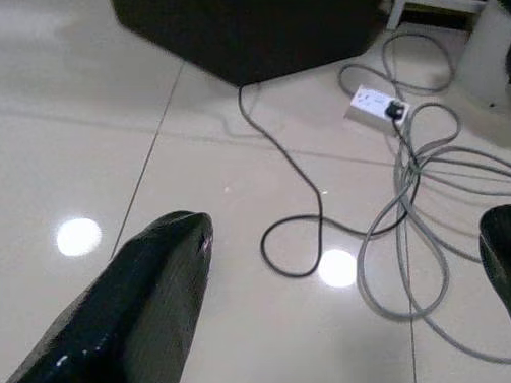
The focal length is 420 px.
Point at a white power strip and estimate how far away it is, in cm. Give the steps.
Position in the image: (369, 106)
Opposite edges: (371, 126), (384, 93)
Apparent size = √((384 − 371)² + (126 − 93)²) = 35 px
Physical size ≈ 8.9 cm
Distance from the camera = focal length × physical size ÷ apparent size = 420 × 8.9 ÷ 35 = 106.8 cm
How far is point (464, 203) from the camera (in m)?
0.92
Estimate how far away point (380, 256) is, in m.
0.82
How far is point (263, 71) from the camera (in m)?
1.01
